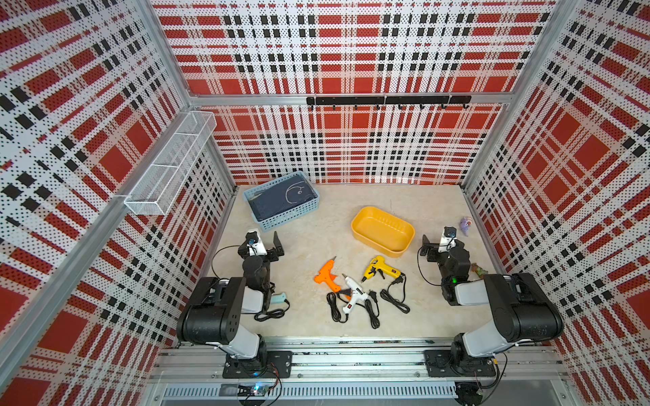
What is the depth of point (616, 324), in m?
0.600
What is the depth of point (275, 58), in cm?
82.2
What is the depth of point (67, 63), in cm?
52.1
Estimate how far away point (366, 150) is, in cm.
113.7
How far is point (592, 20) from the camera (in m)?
0.653
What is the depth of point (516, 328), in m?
0.447
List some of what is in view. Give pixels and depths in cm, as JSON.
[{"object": "yellow glue gun", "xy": [376, 265], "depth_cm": 93.5}, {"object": "white glue gun", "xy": [359, 293], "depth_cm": 87.4}, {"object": "orange glue gun", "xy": [325, 275], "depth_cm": 92.4}, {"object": "yellow storage box", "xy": [380, 230], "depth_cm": 106.9}, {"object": "blue plastic basket", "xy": [274, 203], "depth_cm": 106.7}, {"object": "black hook rail", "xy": [333, 101], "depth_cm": 90.0}]
